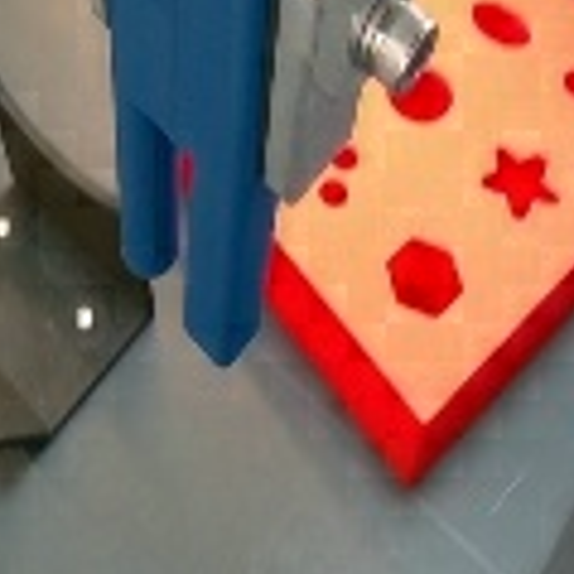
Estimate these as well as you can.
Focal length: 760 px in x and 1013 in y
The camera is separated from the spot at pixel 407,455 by 362 mm.
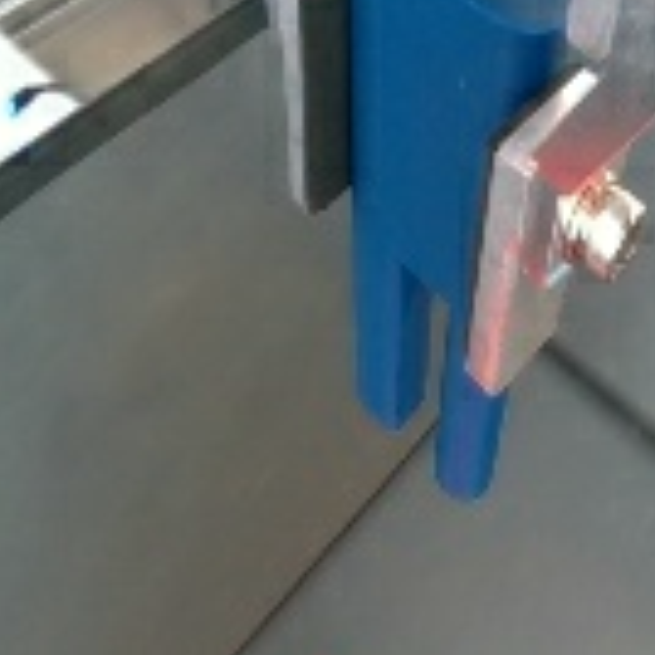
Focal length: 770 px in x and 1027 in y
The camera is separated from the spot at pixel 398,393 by 185 mm.
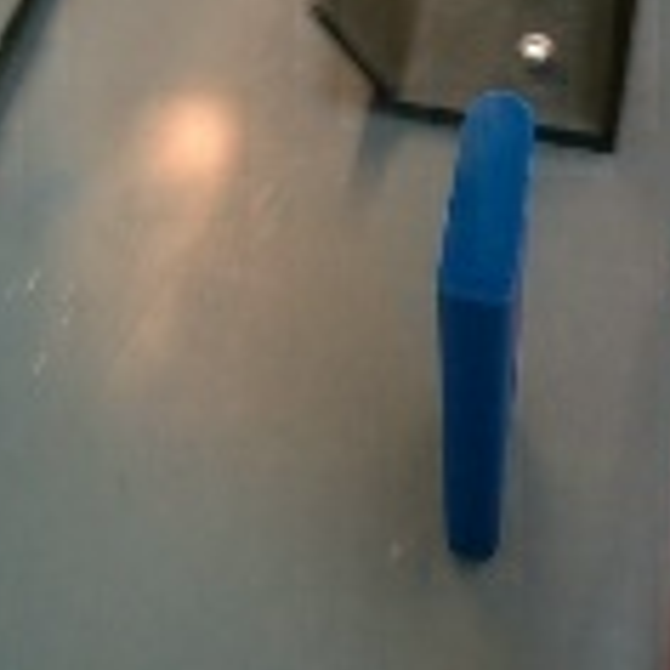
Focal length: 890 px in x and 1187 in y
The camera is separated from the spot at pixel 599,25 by 310 mm.
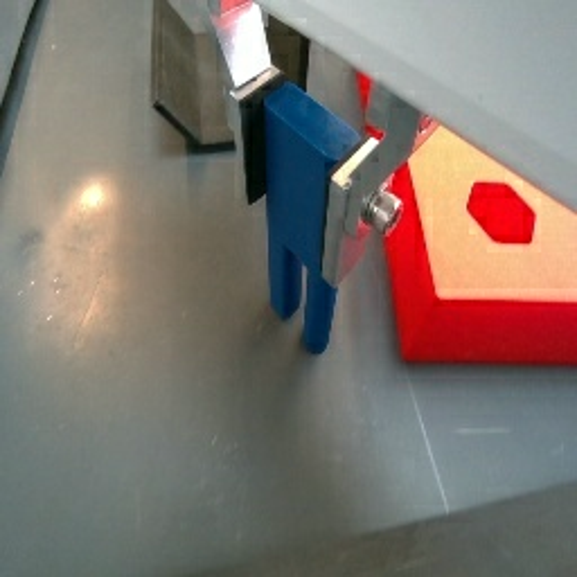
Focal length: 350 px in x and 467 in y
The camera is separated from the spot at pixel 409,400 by 187 mm.
